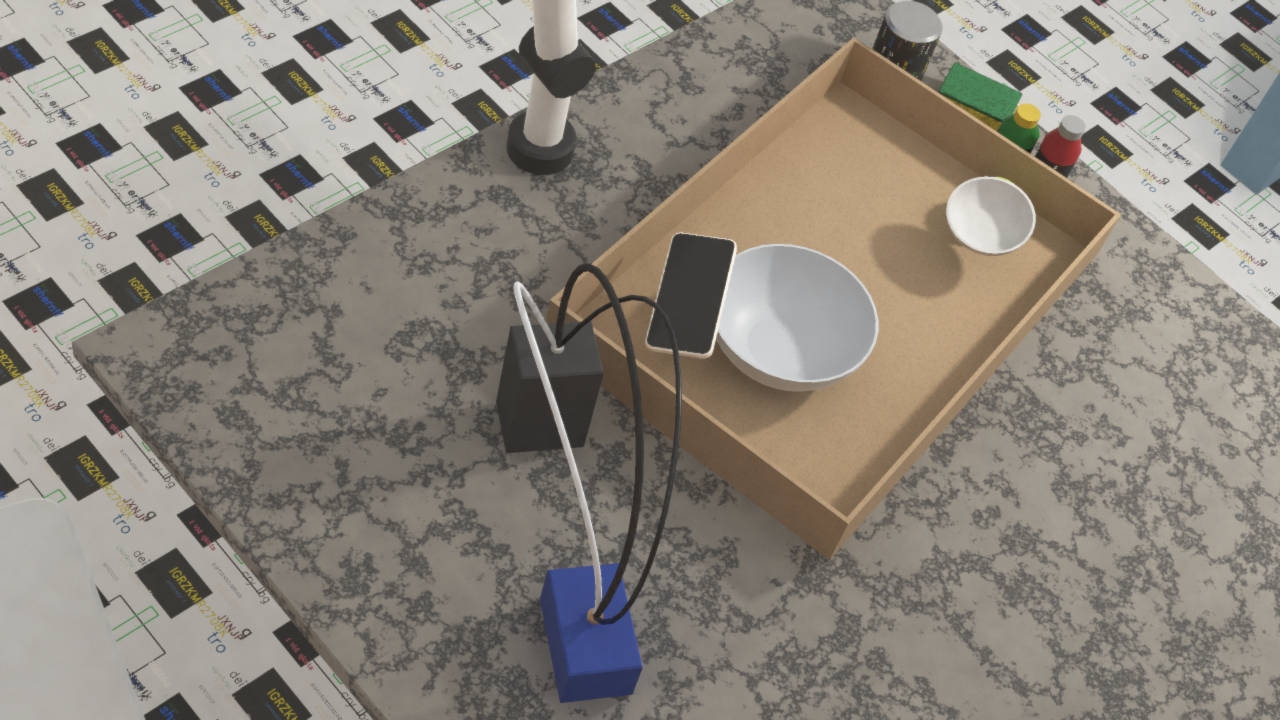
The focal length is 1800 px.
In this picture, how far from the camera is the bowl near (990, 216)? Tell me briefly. The bowl near (990, 216) sits about 7.0 feet away.
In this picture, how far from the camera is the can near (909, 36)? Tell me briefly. The can near (909, 36) sits about 7.3 feet away.
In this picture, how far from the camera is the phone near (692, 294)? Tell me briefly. The phone near (692, 294) sits about 6.5 feet away.
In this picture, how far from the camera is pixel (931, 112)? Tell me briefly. Pixel (931, 112) sits about 7.4 feet away.
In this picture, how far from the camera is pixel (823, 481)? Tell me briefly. Pixel (823, 481) sits about 6.4 feet away.
